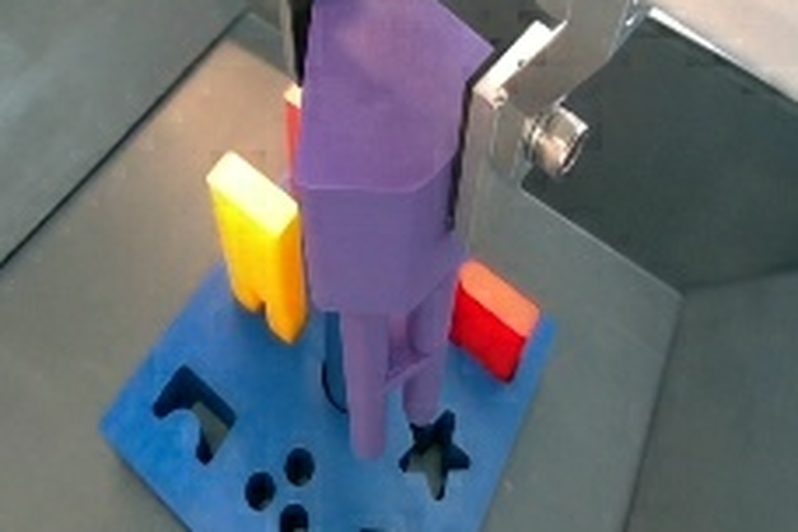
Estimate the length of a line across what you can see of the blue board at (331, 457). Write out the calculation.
True size ≈ 23.8 cm
Edge pixels: (131, 378), (479, 516)
Size in pixels = √((479 - 131)² + (516 - 378)²) = 374 px
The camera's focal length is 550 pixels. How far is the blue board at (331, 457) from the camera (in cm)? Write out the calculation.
Distance = focal length × true size / size in pixels = 550 × 23.8 / 374 = 35.0 cm
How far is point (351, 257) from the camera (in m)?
0.13
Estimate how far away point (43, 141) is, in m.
0.47
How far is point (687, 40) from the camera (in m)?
0.40
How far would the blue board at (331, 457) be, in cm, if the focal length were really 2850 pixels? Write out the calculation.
Distance = focal length × true size / size in pixels = 2850 × 23.8 / 374 = 181.4 cm
